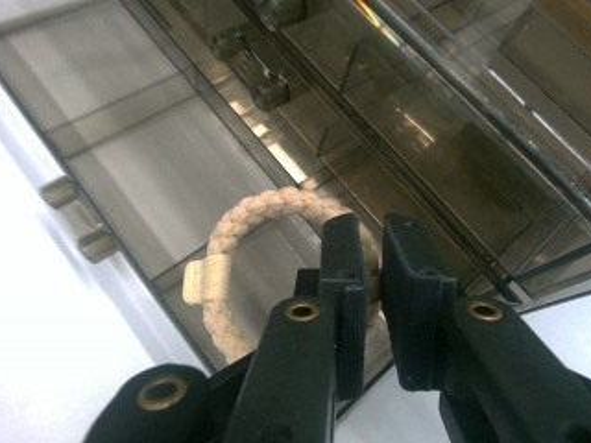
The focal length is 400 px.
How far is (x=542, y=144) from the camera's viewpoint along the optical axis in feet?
0.252

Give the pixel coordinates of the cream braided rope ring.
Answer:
(250, 237)

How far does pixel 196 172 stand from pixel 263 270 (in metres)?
0.052

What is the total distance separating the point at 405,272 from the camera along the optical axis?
0.235ft

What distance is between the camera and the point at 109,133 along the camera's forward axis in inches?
7.07

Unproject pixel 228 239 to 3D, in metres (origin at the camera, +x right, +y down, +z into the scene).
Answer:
(-0.016, 0.004, 0.099)

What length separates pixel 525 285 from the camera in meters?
0.097

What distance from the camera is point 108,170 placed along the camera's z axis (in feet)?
0.567

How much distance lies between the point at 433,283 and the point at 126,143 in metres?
0.153

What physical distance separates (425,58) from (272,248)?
4.00 inches

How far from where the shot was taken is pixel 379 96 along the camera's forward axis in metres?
0.105

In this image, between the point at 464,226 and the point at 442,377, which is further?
the point at 464,226

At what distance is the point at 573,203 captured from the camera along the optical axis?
7.4 cm

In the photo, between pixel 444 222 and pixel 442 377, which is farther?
pixel 444 222

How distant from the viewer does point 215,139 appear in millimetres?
185

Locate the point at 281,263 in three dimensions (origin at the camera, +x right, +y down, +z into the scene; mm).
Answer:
(-5, 17, 166)

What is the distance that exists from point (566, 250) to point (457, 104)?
0.130 ft
